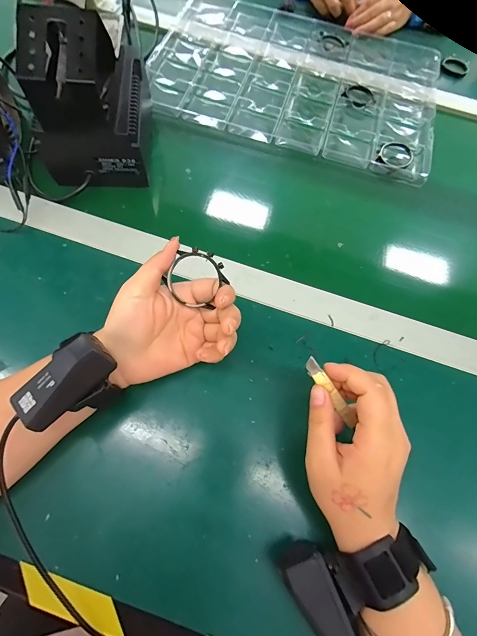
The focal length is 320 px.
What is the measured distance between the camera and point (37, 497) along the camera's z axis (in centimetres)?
26.0

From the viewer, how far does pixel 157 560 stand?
25.6 centimetres

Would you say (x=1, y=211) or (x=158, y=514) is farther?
(x=1, y=211)

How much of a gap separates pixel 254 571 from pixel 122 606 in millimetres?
104

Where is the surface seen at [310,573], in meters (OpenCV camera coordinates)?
(0.051, 0.182, 0.226)

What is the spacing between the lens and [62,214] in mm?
370

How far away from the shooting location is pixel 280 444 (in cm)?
29.5

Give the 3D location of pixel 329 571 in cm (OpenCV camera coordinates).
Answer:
(6.6, 18.4, 23.0)

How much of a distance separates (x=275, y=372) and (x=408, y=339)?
0.152 metres

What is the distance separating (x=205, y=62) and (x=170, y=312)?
459mm

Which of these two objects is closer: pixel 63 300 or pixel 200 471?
pixel 200 471

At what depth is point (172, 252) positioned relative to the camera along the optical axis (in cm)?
26.3

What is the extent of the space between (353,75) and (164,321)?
543mm

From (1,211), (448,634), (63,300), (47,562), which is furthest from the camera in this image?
(1,211)

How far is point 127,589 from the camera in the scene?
0.248 meters

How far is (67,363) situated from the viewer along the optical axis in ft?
0.698

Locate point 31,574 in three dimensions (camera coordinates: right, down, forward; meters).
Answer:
(-0.162, 0.201, 0.245)

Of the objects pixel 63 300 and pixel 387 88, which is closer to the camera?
pixel 63 300

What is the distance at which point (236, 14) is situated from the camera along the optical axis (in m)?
0.560

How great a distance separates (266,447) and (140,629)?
0.534 ft

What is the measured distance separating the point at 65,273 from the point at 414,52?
2.223 feet

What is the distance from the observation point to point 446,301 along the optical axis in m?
1.302

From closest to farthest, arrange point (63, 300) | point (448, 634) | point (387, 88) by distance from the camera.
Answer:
point (448, 634), point (63, 300), point (387, 88)
